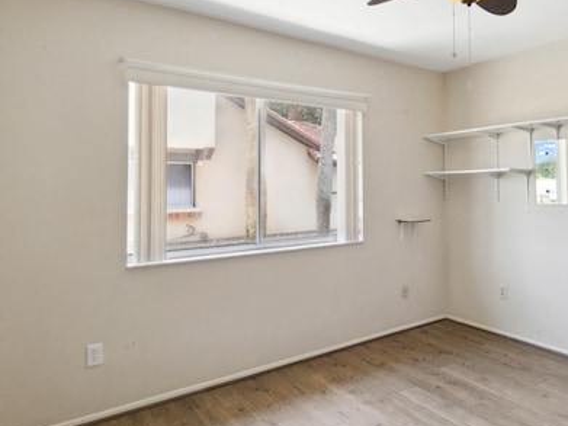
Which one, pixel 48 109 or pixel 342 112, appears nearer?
pixel 48 109

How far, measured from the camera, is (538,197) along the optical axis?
3.25m

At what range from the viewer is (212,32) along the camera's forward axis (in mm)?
2934

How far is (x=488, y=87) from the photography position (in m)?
3.63

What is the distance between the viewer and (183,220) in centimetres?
345

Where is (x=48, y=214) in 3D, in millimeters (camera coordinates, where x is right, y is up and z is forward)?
(-1282, 4, 2562)

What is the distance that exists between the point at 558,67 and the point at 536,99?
0.30m

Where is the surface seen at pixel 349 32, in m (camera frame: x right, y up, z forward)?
(0.51, 1.40, 3.09)

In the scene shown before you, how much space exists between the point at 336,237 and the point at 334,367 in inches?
42.9

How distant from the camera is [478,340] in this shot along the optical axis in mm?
3550

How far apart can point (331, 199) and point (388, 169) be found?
61cm

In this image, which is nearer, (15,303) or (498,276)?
(15,303)

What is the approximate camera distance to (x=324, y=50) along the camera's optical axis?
11.1 feet

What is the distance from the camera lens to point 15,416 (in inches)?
100

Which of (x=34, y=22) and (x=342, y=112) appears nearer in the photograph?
(x=34, y=22)

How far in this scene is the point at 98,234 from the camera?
105 inches

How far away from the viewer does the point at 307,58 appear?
3307mm

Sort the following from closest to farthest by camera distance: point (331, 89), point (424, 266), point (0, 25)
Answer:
point (0, 25)
point (331, 89)
point (424, 266)

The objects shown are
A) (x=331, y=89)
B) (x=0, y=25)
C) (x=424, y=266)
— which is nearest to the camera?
(x=0, y=25)

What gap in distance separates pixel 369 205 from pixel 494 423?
1.94 meters

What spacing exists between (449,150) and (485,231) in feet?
3.00

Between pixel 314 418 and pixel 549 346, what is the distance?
2.12 metres

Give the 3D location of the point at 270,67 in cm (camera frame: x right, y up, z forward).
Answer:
(-8, 111, 315)
